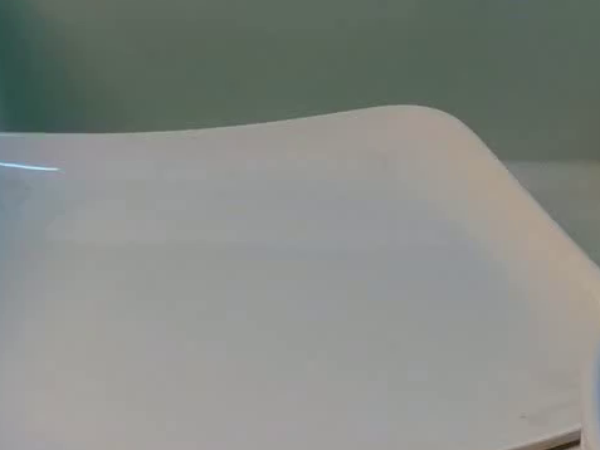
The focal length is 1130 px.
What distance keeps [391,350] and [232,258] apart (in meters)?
0.08

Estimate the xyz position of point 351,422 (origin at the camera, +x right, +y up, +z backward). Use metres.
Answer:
(0.014, -0.056, -0.315)

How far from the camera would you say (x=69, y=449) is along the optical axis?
0.30 m

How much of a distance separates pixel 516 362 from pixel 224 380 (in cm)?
8.8

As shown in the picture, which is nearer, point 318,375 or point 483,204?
point 318,375

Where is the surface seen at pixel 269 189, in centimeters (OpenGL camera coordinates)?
(-1.2, 1.4, -45.2)

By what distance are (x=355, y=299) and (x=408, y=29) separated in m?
0.22

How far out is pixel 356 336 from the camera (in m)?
0.36

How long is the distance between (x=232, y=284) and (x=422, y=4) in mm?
222

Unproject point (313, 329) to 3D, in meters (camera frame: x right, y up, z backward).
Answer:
(0.004, -0.034, -0.363)

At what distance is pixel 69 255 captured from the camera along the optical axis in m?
0.40

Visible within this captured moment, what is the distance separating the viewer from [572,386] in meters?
0.33

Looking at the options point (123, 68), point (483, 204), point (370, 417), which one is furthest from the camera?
point (123, 68)

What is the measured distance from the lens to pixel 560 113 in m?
0.58

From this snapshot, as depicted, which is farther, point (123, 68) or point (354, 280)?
point (123, 68)

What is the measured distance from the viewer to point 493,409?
32.0cm

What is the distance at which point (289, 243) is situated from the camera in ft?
1.36

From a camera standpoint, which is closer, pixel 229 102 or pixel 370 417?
pixel 370 417

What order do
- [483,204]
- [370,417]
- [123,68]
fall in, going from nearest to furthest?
1. [370,417]
2. [483,204]
3. [123,68]

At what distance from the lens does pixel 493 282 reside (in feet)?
1.26

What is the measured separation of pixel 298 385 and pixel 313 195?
0.13 m

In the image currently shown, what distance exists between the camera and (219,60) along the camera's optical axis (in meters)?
0.56

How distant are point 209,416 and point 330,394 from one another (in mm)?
36
